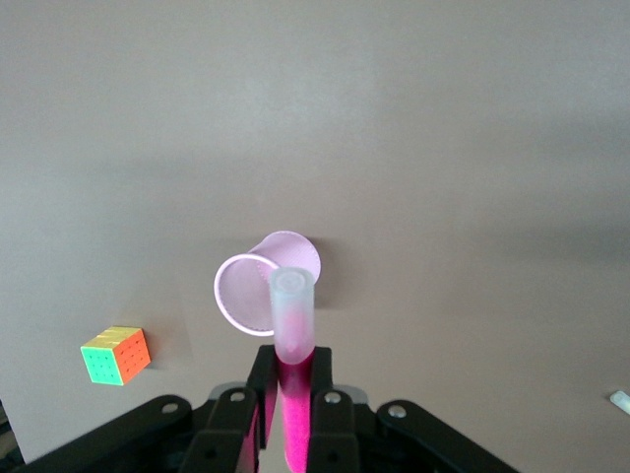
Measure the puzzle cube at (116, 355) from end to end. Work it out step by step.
Real size: about 9.0 cm
Edge pixels: (107, 328), (126, 383)
Size in the image = sqrt((126 - 107)^2 + (383 - 328)^2) = 58 px
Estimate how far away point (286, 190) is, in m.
0.444
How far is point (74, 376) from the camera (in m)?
0.662
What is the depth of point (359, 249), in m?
0.440
